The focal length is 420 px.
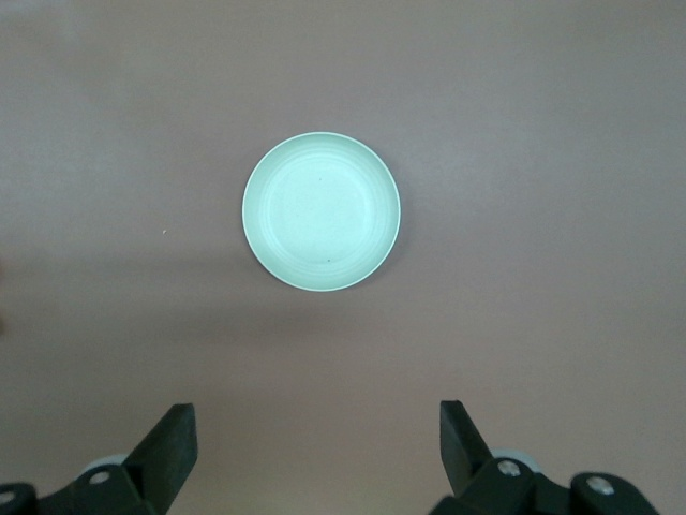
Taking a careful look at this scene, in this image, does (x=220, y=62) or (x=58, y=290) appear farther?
(x=58, y=290)

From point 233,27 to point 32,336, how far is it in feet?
1.84

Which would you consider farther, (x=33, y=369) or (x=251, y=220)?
(x=33, y=369)

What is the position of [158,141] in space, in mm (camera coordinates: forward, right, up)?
(604, -274, 173)

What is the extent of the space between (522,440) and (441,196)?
0.41m

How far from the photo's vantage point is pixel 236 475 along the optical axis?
67.1cm

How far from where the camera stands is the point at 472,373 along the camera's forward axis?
643mm

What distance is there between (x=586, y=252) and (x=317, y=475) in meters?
0.55

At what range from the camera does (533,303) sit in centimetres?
62.6

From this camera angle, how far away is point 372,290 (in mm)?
628

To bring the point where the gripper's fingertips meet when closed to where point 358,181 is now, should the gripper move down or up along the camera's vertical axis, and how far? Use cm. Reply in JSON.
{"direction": "up", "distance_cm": 17.2}

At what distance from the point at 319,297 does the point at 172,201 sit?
26.3 cm

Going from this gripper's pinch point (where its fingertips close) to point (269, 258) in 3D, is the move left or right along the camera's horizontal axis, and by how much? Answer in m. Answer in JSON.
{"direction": "left", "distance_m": 0.100}

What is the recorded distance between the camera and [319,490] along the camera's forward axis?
0.67 metres

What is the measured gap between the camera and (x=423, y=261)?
0.62 meters

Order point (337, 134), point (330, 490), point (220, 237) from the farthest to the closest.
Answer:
point (330, 490), point (220, 237), point (337, 134)

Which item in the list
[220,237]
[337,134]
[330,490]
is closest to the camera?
[337,134]

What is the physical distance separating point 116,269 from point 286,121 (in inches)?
13.48

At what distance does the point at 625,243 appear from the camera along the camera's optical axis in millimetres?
612

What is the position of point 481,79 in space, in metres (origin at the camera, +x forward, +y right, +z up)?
(0.586, 0.194, 0.255)

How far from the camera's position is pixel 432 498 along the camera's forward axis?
0.67m

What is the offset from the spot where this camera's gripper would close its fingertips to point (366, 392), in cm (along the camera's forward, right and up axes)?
(48.5, 4.3, -14.8)

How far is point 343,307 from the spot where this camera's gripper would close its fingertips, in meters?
0.47

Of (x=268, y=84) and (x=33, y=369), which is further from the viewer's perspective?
(x=33, y=369)

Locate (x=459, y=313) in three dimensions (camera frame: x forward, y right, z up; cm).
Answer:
(63.0, 17.3, -8.3)

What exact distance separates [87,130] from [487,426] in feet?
2.48

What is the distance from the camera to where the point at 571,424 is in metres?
0.65
